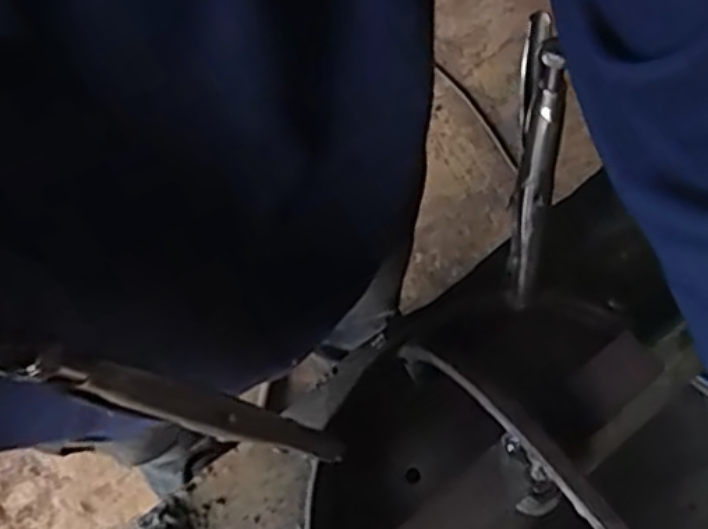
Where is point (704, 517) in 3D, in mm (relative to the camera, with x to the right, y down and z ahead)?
(188, 135, 412)

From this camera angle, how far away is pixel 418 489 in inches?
16.93

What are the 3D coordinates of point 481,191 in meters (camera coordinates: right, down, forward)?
(0.227, -0.131, 1.375)

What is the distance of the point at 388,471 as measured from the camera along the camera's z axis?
1.410ft

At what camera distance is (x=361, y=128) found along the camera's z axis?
1.000 feet

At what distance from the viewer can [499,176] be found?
1.378 meters

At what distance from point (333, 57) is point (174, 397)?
5.60 inches

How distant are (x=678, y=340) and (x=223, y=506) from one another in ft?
0.804

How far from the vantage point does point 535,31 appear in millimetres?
333

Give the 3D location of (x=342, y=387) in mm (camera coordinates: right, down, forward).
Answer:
(-3, 64, 442)

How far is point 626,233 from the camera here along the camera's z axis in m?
0.472

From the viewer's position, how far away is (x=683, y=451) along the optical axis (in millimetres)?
427

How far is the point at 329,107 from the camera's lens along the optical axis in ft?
0.930

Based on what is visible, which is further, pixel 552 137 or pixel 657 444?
pixel 657 444

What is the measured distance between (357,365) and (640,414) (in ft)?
0.502

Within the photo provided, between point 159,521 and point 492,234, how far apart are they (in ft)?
3.280

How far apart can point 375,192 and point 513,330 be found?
12.2cm

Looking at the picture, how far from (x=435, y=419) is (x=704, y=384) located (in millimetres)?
152

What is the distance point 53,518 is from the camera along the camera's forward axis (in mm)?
1268
